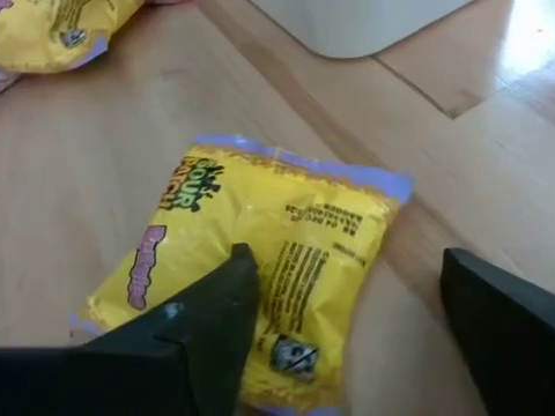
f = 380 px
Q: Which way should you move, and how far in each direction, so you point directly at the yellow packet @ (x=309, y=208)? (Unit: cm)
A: 1.5 cm to the left and 1.9 cm up, roughly.
